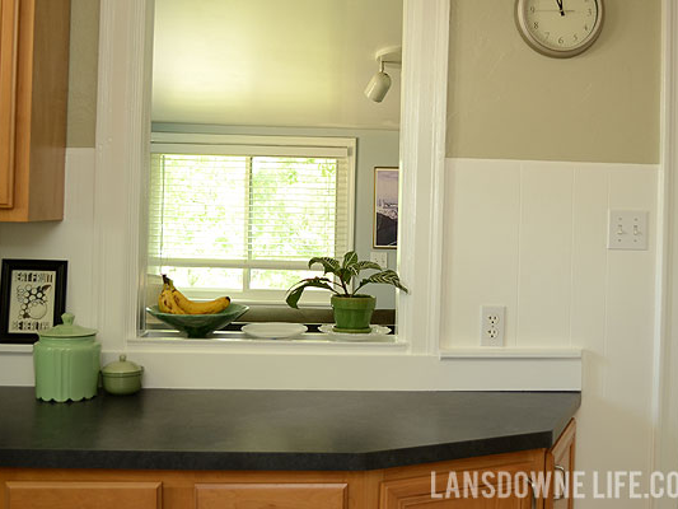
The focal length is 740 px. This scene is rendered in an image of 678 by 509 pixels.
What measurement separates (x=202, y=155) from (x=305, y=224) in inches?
40.4

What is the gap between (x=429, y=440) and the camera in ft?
5.28

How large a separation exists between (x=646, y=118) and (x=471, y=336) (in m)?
0.81

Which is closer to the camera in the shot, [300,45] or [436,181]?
[436,181]

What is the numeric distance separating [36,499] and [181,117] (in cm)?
479

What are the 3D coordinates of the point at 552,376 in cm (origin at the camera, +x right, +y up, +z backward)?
(62, -35, -215)

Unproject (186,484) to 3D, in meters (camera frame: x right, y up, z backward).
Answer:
(-0.31, -0.47, -1.53)

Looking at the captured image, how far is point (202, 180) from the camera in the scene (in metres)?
6.10

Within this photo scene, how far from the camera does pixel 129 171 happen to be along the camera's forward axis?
207 centimetres

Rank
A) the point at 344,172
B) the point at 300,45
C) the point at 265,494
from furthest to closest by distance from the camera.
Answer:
the point at 344,172
the point at 300,45
the point at 265,494

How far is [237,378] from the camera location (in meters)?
2.09

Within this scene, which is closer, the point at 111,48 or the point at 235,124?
the point at 111,48

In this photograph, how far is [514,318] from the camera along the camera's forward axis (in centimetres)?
216

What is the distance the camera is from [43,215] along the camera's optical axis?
1.92m

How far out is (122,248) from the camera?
2.07 metres

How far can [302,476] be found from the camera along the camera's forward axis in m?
1.54

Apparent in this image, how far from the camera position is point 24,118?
1.79 metres

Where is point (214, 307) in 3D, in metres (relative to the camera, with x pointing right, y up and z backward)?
(-0.37, -0.16, -2.22)

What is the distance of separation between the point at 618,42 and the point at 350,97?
10.7 ft

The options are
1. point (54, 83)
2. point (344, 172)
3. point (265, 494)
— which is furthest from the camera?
point (344, 172)

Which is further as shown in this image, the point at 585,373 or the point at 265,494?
the point at 585,373

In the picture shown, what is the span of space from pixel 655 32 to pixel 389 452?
1.48m

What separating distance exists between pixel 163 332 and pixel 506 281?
1023 mm
